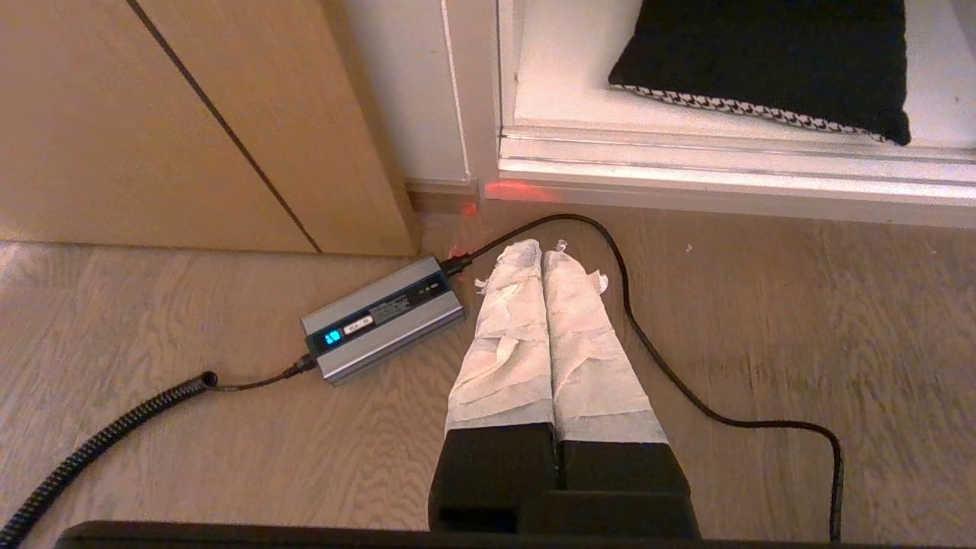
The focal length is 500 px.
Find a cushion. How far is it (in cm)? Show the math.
Position in the image: (794, 62)
Opposite edges: (611, 72), (905, 72)
Size in pixels = 905 - 611 = 294 px
True size ≈ 44.7 cm
Distance from the camera = focal length × true size / size in pixels = 500 × 44.7 / 294 = 76.0 cm
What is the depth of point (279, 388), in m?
0.76
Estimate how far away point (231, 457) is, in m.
0.73
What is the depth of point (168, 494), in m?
0.71
